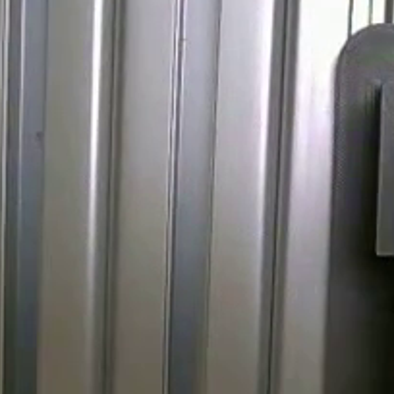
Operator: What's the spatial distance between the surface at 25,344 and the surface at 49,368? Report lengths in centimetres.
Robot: Roughly 0.8 centimetres.
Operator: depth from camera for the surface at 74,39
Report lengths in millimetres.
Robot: 187 millimetres.
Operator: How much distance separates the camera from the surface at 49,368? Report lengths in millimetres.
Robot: Approximately 189 millimetres.
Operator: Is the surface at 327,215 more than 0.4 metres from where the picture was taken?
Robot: No.
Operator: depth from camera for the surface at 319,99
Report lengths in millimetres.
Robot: It's roughly 175 millimetres from the lens.
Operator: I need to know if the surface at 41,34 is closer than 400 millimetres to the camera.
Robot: Yes.
